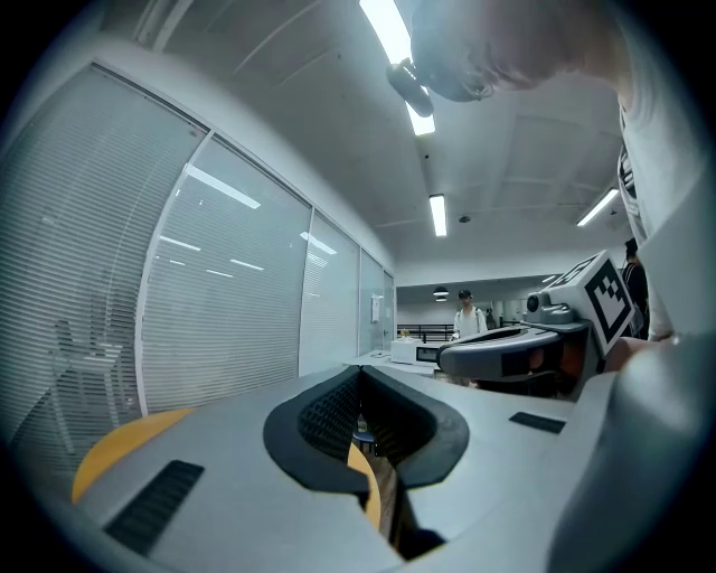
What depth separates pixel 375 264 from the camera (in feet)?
10.656

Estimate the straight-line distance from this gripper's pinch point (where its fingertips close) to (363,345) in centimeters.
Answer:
251.6

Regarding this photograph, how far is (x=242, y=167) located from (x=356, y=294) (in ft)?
6.598

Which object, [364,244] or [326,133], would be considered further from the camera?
[364,244]

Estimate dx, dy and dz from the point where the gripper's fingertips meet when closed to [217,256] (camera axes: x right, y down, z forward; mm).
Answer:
(-890, -235, 761)

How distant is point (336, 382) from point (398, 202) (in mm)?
3721

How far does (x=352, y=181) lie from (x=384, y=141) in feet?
2.947

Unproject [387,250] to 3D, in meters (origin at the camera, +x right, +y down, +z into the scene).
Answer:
(0.725, -0.887, 4.104)

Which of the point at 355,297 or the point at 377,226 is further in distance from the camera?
the point at 377,226

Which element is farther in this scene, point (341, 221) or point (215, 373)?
point (341, 221)

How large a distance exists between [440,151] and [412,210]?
143.5cm

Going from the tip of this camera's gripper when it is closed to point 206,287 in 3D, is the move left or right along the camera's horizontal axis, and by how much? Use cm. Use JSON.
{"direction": "left", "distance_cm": 90.7}

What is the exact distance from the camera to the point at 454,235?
4063mm

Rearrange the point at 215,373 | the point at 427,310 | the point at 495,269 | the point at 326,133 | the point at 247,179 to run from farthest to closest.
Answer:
the point at 427,310 > the point at 495,269 > the point at 326,133 > the point at 247,179 > the point at 215,373

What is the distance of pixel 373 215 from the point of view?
3.482 meters

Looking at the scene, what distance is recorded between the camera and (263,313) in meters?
1.144

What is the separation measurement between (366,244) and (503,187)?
3.116 m

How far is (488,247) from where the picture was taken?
3701 millimetres

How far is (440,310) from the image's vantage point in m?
4.587

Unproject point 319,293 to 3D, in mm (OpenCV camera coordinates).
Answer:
(-411, 85, 1746)

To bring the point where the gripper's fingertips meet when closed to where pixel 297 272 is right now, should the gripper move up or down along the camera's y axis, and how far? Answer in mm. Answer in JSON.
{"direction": "up", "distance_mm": 175}

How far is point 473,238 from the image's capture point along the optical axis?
386.9cm

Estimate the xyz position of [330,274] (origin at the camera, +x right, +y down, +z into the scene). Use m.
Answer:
(-0.327, -0.129, 1.956)

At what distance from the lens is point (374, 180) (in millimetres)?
2742

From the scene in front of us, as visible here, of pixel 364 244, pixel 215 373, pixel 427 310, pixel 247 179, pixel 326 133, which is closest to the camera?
pixel 215 373

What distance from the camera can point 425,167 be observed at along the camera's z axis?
2.458m

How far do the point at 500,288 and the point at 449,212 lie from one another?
2621 millimetres
